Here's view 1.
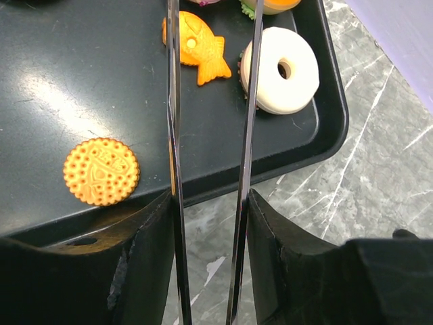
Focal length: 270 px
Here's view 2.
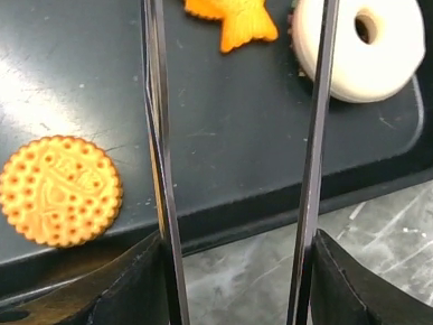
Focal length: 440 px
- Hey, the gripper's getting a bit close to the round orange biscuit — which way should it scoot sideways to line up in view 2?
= left
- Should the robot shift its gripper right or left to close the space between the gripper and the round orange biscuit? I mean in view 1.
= left
